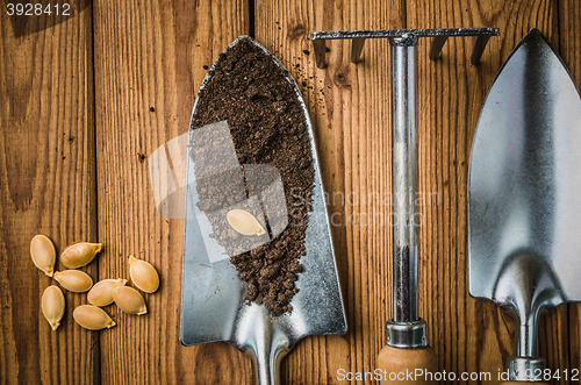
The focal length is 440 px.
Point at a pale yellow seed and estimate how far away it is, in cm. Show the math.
Pixel: (52, 306)
Edges: (52, 285), (55, 329)
Apparent size = √((55 − 52)² + (329 − 285)²) = 44 px
Actual size ≈ 2.3 cm
Distance = focal length × actual size ÷ apparent size = 440 × 2.3 ÷ 44 = 23.0 cm
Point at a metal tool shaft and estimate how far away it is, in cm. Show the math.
Pixel: (403, 177)
Edges: (403, 37), (406, 321)
Apparent size = √((406 − 403)² + (321 − 37)²) = 284 px
Actual size ≈ 12.6 cm
Distance = focal length × actual size ÷ apparent size = 440 × 12.6 ÷ 284 = 19.5 cm
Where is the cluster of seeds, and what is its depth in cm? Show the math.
Pixel: (86, 284)
Edges: (34, 263), (144, 300)
Apparent size = √((144 − 34)² + (300 − 263)²) = 116 px
Actual size ≈ 6.1 cm
Distance = focal length × actual size ÷ apparent size = 440 × 6.1 ÷ 116 = 23.1 cm
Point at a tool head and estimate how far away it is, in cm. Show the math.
Pixel: (220, 273)
Edges: (217, 59), (264, 341)
Apparent size = √((264 − 217)² + (341 − 59)²) = 286 px
Actual size ≈ 14.1 cm
Distance = focal length × actual size ÷ apparent size = 440 × 14.1 ÷ 286 = 21.7 cm
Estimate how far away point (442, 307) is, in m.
0.224
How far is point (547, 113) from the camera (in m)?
0.214
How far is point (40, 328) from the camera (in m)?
0.234
